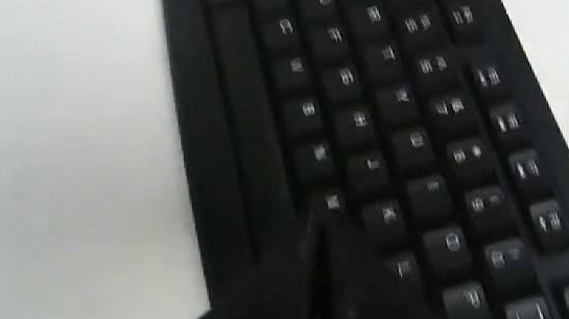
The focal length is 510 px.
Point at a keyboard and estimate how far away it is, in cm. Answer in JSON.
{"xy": [354, 78], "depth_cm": 20.8}
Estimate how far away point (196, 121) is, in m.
0.209
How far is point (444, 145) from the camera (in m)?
0.197
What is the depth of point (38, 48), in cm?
22.9
